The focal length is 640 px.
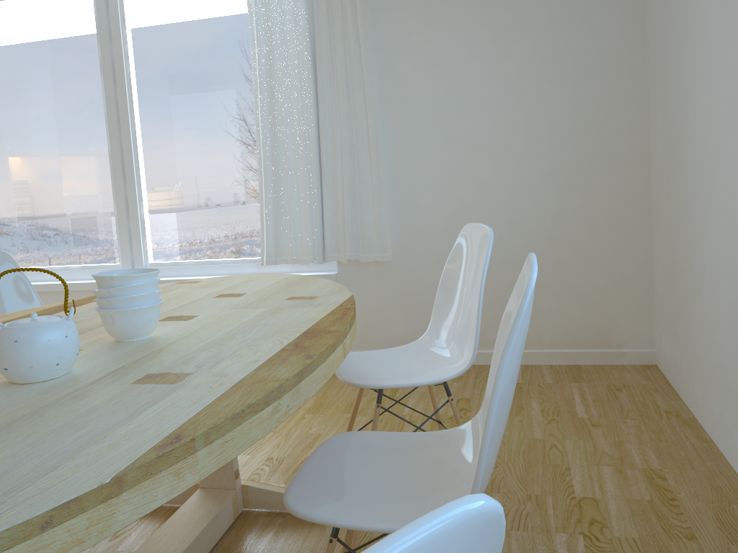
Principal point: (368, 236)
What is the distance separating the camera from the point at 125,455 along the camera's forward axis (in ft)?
2.68

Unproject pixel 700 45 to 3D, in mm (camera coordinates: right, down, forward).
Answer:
(1206, -695, 2317)

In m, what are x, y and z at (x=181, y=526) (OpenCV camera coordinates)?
(-0.54, 0.84, 1.85)

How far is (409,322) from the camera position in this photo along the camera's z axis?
363 cm

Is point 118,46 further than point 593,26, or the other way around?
point 118,46

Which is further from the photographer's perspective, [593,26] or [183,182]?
[183,182]

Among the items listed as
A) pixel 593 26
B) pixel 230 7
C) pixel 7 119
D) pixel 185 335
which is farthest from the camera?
pixel 7 119

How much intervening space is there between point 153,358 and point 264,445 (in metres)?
1.47

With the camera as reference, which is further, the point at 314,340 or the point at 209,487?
the point at 209,487

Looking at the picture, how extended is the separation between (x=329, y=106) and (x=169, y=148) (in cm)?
111

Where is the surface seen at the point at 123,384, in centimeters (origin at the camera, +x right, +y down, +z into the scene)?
(-43, 26, 113)

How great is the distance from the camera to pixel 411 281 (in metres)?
3.60

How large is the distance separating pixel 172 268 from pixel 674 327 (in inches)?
112

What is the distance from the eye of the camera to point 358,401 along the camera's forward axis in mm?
2125

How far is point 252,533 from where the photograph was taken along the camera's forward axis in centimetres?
196

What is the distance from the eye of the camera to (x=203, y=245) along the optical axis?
13.0 ft

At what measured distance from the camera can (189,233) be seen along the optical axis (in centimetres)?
398

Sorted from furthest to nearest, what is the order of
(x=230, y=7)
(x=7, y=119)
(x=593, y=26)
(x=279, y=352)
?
1. (x=7, y=119)
2. (x=230, y=7)
3. (x=593, y=26)
4. (x=279, y=352)

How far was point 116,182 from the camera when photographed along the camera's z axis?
158 inches

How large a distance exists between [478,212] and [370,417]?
50.2 inches

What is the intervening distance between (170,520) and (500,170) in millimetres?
2349

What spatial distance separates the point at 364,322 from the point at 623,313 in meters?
1.41

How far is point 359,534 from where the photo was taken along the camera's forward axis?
6.30 ft
